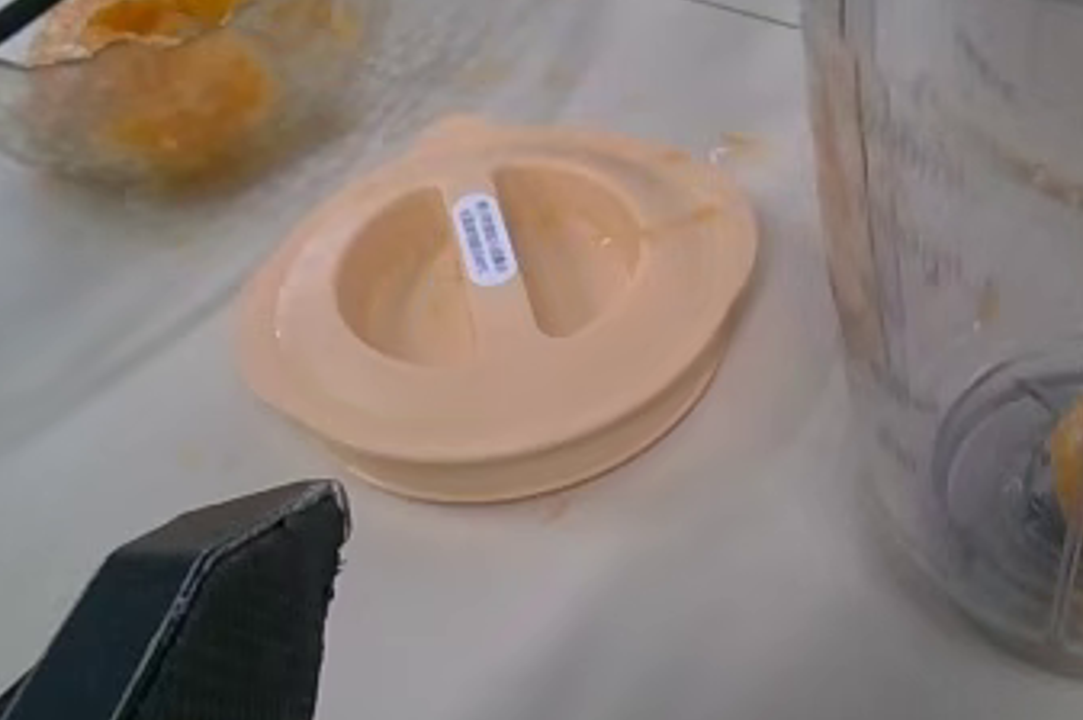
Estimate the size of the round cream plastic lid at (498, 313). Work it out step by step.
Physical span ≈ 12.5 cm
Endpoints: (247, 287), (723, 338)
Span in pixels = √((723 - 247)² + (338 - 287)²) = 479 px
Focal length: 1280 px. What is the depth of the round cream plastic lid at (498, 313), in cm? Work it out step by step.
Depth = focal length × physical span / span in pixels = 1280 × 12.5 / 479 = 33.4 cm
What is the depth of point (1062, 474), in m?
0.215
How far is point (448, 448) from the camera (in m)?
0.292
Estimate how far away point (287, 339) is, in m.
0.319
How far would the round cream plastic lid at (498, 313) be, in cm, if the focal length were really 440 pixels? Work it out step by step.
Depth = focal length × physical span / span in pixels = 440 × 12.5 / 479 = 11.5 cm
